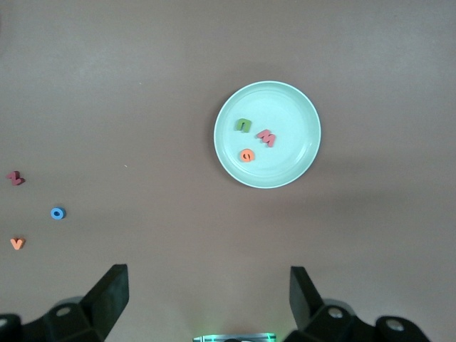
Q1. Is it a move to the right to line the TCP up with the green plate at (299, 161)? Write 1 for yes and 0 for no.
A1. 1

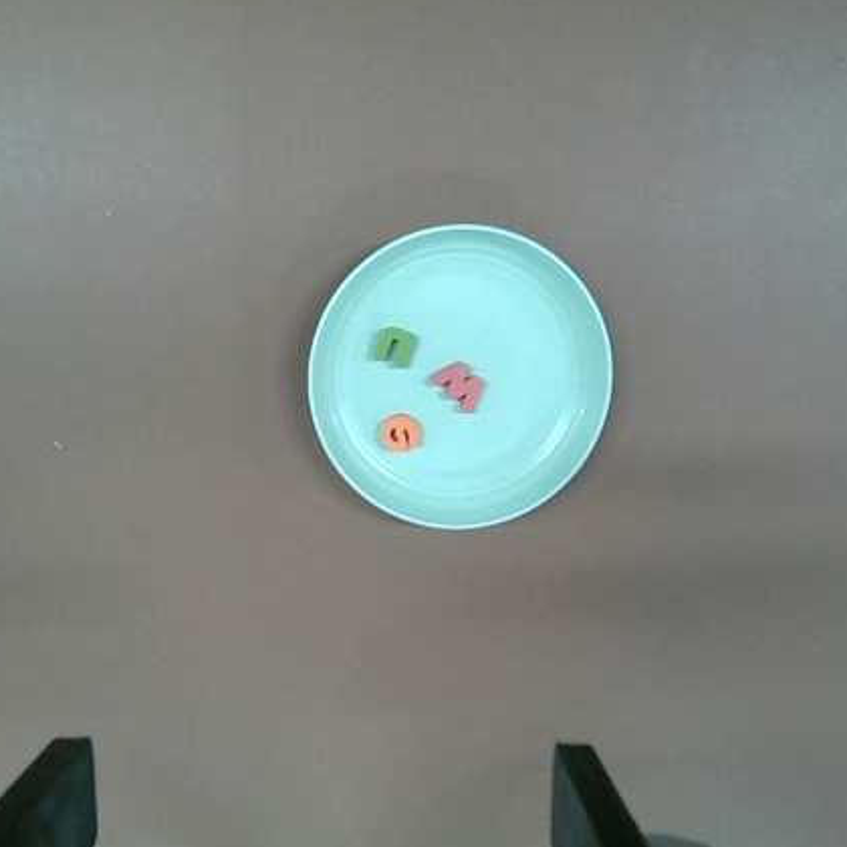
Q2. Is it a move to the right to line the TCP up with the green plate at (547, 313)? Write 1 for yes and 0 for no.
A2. 1

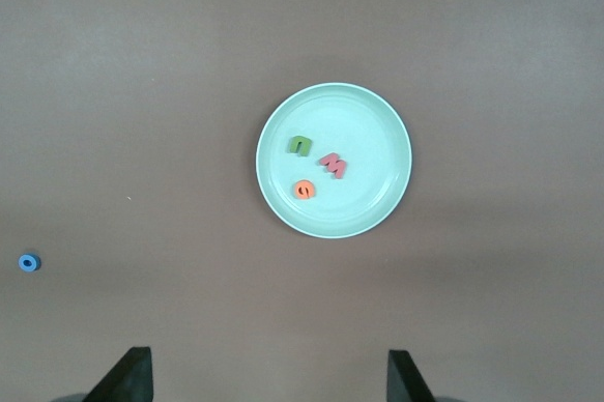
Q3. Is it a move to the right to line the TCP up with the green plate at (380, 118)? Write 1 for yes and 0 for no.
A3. 1

